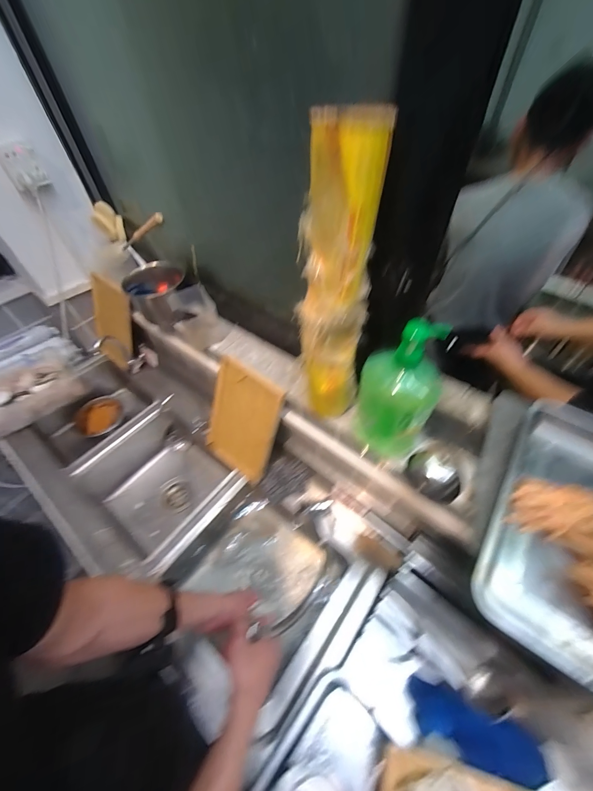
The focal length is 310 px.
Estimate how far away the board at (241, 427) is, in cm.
77.1
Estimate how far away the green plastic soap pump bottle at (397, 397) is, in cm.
49.5
